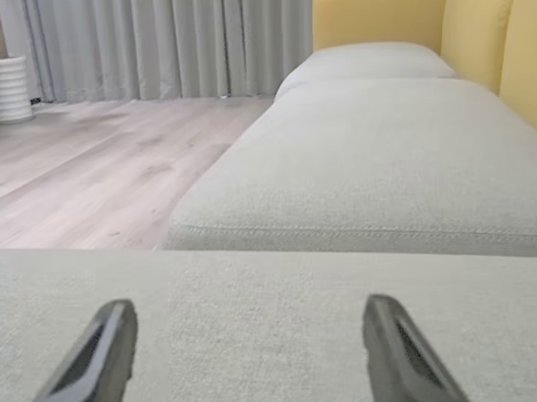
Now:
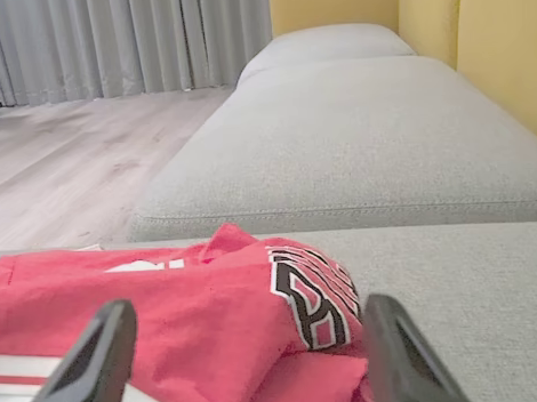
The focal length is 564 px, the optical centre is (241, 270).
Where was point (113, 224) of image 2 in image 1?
[144, 226]
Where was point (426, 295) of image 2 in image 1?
[473, 328]
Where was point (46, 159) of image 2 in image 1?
[80, 156]
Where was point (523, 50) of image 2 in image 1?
out of view
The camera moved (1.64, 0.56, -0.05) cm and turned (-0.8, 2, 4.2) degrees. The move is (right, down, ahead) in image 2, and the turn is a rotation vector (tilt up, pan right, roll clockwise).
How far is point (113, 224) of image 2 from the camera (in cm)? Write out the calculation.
Match in image 1: (144, 226)
Lens distortion: small
With the camera's turn undone = (144, 226) rotated by (0.8, -2, -4.2) degrees = (120, 226)
Parallax in x = 120 − 113 = 7 px, too small to triangulate
Depth by eye ≈ 160.4 cm
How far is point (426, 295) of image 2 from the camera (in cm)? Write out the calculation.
Match in image 1: (473, 328)
Lens distortion: small
With the camera's turn undone = (473, 328) rotated by (0.8, -2, -4.2) degrees = (453, 303)
Parallax in x = 453 − 426 = 27 px
Pixels from centre = 453 − 241 = 212 px
Depth = (focal length × move right − pixels from centre × move ahead) ÷ parallax = (564 × 1.64 − 212 × (-0.05)) ÷ 27 = (924.96 − (-10.6)) ÷ 27 = 935.56 ÷ 27 = 34.7 cm
